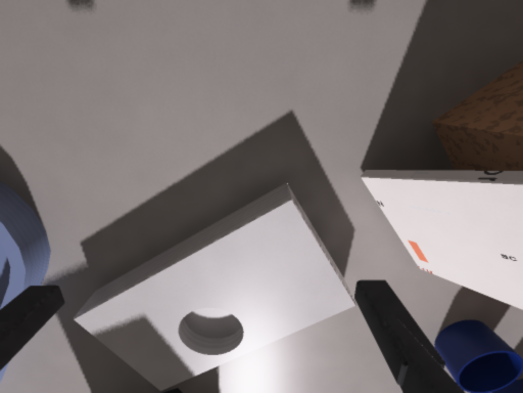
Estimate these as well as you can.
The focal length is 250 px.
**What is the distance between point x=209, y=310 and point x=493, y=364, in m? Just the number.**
0.181

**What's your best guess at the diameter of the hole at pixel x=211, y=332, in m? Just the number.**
0.034

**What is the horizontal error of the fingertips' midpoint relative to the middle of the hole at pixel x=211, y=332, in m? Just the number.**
0.058

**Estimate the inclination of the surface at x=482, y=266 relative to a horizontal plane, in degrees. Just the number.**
65

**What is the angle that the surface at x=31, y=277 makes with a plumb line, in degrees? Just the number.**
0

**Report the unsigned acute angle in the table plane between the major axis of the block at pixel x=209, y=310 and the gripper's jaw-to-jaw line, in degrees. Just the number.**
31

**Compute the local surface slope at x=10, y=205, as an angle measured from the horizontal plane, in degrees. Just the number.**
90

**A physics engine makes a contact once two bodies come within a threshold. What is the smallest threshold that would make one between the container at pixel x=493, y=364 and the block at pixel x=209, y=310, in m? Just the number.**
0.079

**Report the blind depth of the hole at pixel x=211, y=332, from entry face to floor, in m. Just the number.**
0.010

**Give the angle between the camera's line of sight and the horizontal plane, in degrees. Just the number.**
68

